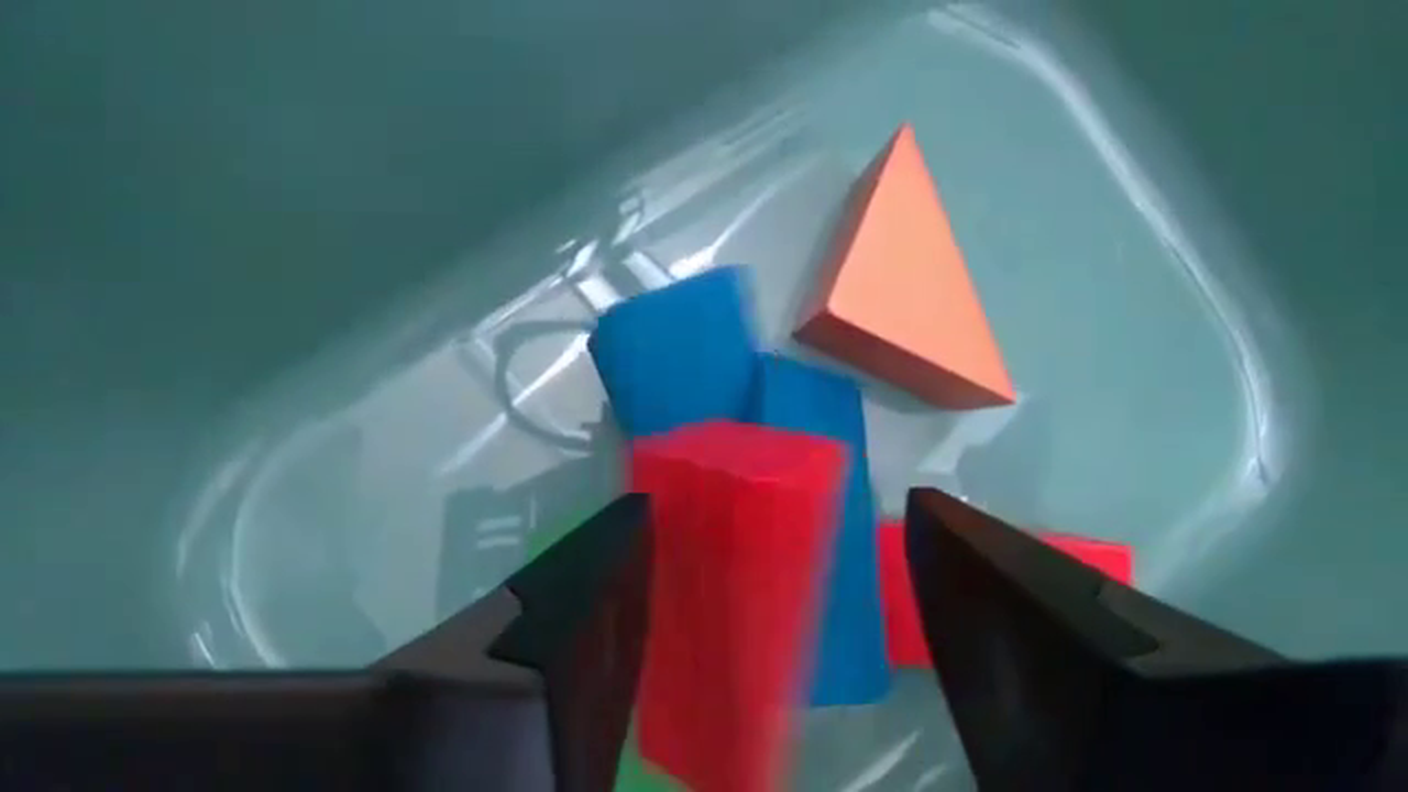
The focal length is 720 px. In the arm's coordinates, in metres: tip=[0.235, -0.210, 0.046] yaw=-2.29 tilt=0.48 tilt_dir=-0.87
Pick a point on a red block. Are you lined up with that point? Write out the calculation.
Red block: pixel (733, 584)
Spot straight below the gripper: (780, 521)
Offset right in the picture ≈ -0.009 m
Offset up in the picture ≈ -0.006 m
Picture right, in the arm's axes = (cos(yaw), sin(yaw)) = (cos(-2.29), sin(-2.29)) = (-0.659, -0.752)
Picture up, in the arm's axes = (-sin(yaw), cos(yaw)) = (0.752, -0.659)
Move = offset right × picture right + offset up × picture up = -0.009 × (-0.659, -0.752) + (-0.006) × (0.752, -0.659) = (0.001, 0.011) m
Target = tip + move = (0.235, -0.210) + (0.001, 0.011) = (0.236, -0.199) m
Length of the move = √(0.001² + 0.011²) = 0.011 m
Lined up (within 0.02 m)? 0.011 < 0.02, so yes
